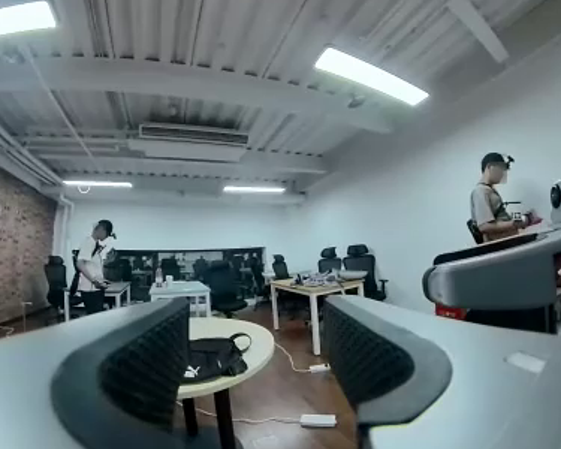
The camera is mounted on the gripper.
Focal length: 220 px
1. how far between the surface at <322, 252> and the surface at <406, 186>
1.67 m
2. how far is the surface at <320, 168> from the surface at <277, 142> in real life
1.11 m
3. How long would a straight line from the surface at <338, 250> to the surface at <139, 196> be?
4.09 m
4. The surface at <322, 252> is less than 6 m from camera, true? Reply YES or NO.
YES
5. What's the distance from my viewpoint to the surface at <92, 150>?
2.35 m
